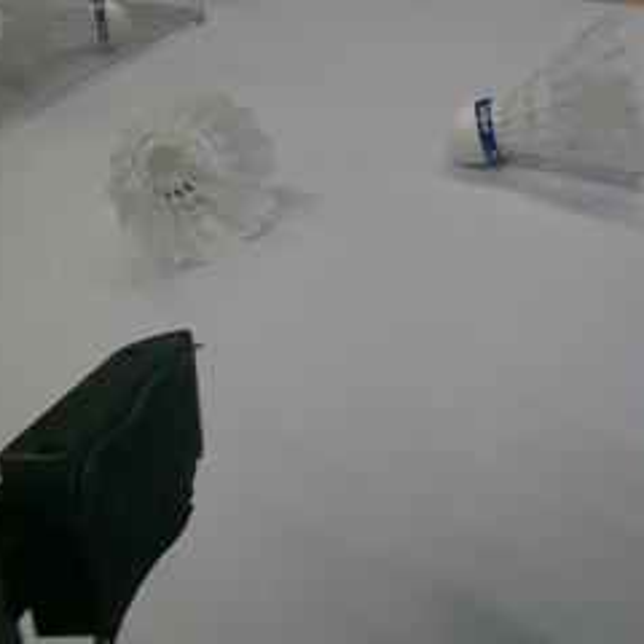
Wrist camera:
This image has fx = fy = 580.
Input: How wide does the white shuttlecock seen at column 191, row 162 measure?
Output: Roughly 6cm.
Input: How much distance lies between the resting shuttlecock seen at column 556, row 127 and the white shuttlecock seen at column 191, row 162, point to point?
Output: roughly 14cm
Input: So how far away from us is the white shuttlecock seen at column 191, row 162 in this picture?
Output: Somewhere near 22cm.
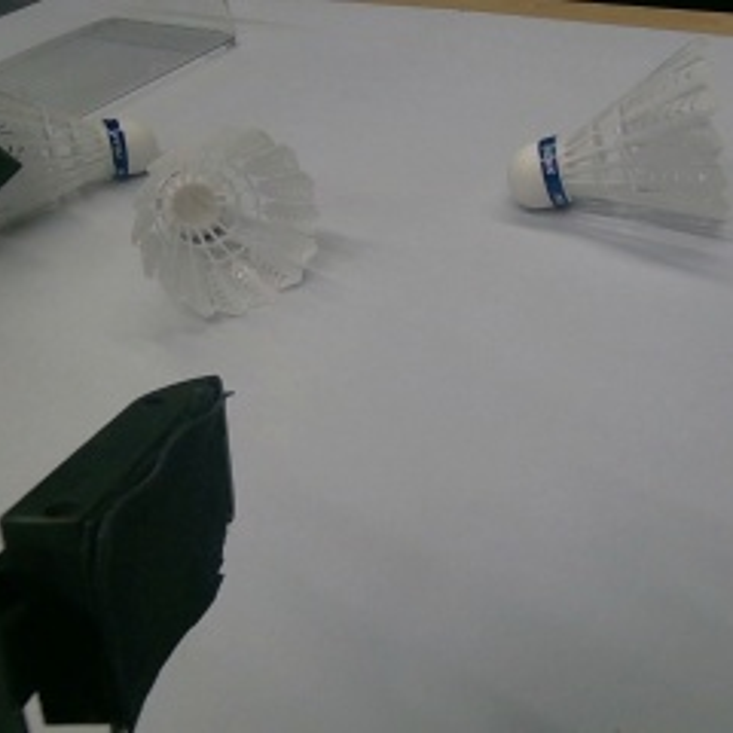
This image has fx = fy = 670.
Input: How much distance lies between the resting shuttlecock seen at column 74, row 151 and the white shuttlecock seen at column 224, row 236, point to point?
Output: roughly 13cm
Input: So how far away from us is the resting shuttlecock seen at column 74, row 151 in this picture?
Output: Somewhere near 30cm.
